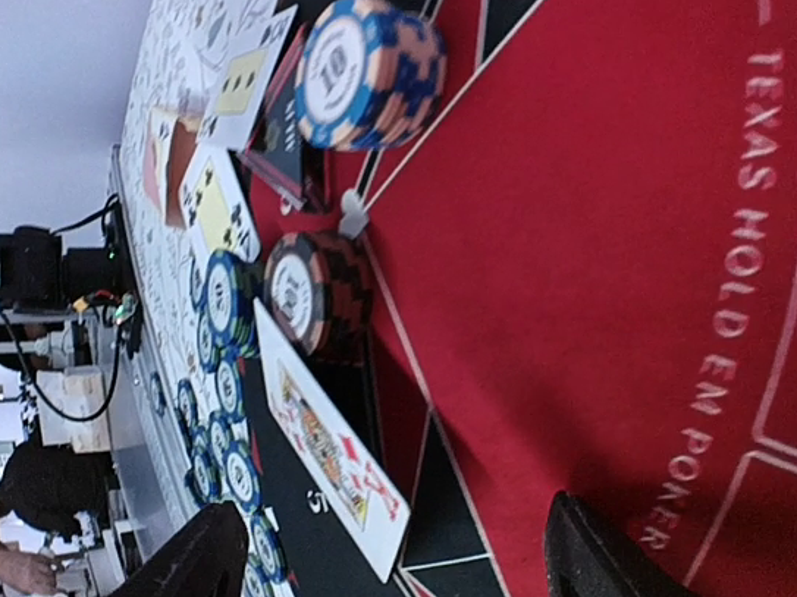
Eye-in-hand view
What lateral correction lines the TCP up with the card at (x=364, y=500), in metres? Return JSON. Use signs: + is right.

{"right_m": -0.007}

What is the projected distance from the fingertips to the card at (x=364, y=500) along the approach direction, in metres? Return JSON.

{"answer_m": 0.031}

